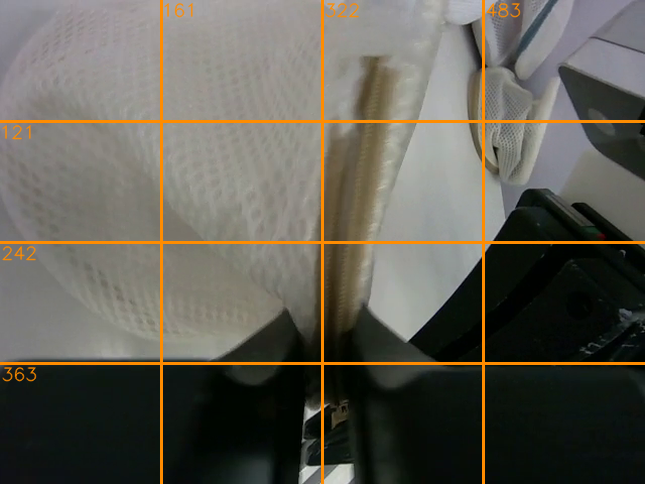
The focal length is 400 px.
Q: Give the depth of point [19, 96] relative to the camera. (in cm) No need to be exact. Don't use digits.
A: fifteen centimetres
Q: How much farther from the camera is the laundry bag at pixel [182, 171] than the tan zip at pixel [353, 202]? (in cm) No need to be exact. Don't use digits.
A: three centimetres
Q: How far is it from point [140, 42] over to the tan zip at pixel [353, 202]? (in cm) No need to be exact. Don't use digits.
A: twelve centimetres
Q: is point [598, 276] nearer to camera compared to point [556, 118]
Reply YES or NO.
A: YES
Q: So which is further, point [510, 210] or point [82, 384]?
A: point [510, 210]
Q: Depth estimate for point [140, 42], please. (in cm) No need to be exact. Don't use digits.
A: sixteen centimetres
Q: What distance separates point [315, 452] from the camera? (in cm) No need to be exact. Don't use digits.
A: fifteen centimetres
